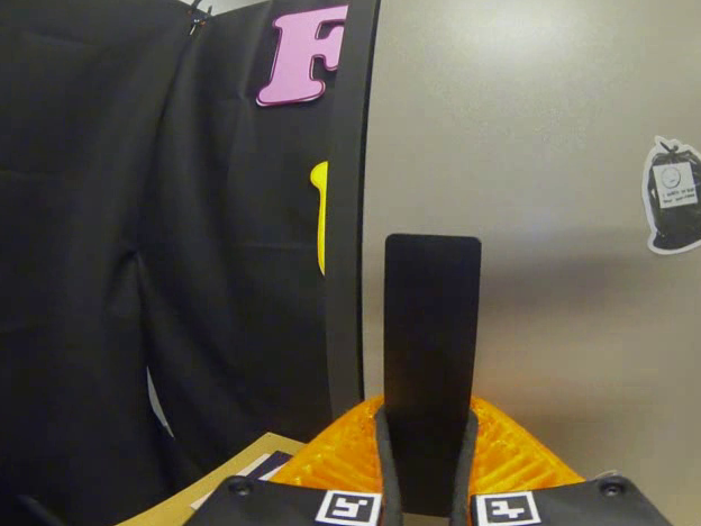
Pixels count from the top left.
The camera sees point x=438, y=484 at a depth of 11.0 cm.
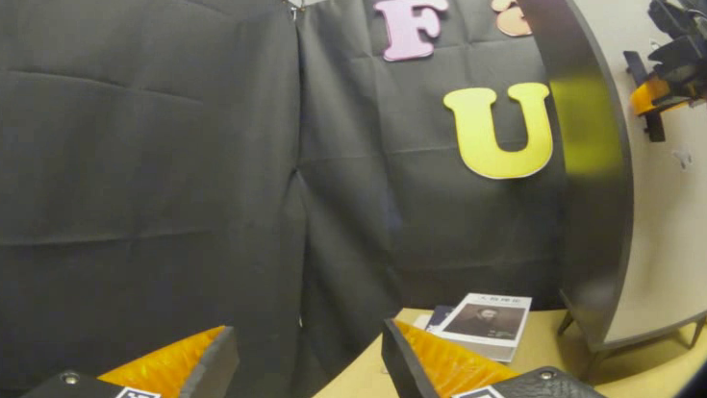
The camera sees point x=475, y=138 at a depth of 88.8 cm.
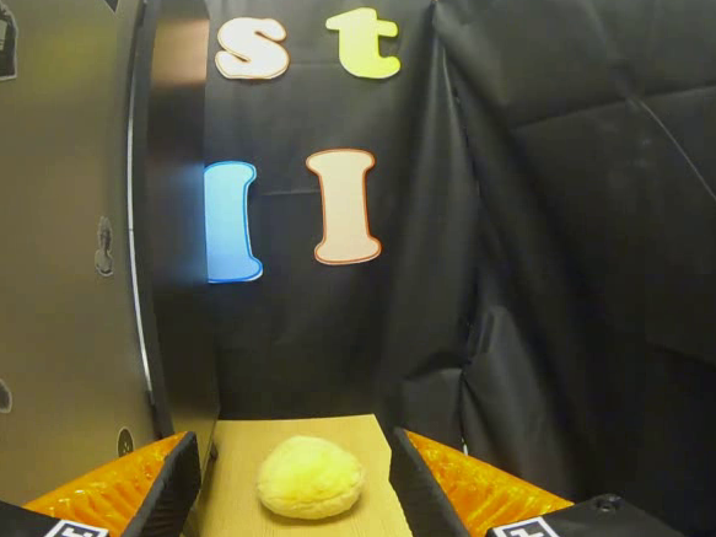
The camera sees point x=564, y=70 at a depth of 51.8 cm.
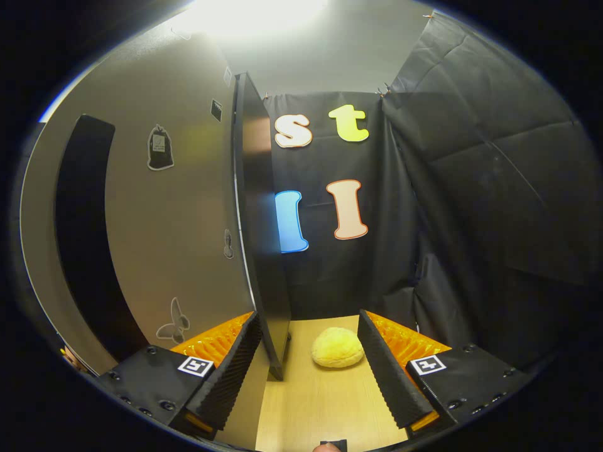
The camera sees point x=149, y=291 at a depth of 11.1 cm.
